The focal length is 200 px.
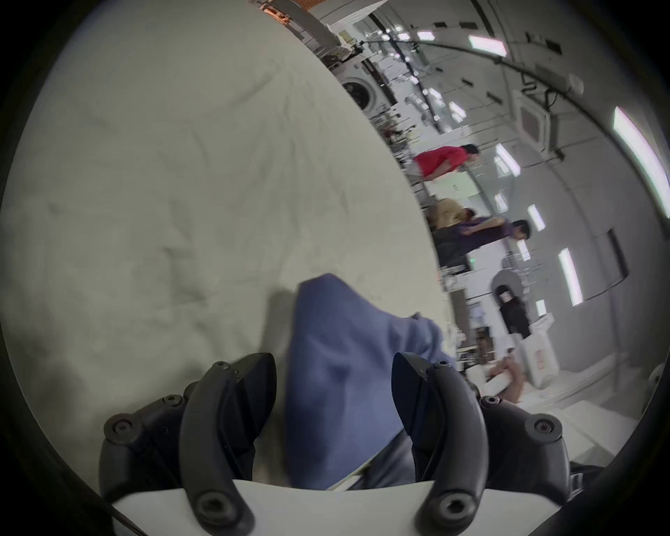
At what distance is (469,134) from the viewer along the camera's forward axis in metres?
4.91

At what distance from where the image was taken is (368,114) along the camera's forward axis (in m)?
1.62

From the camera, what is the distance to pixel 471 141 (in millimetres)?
5085

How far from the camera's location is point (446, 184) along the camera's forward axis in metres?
5.09

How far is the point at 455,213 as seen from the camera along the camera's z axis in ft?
7.77

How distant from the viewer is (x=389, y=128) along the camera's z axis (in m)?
6.76

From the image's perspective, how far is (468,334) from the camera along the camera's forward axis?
2993 millimetres

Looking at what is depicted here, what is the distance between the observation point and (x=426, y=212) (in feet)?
8.11

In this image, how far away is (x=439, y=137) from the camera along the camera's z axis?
5643mm
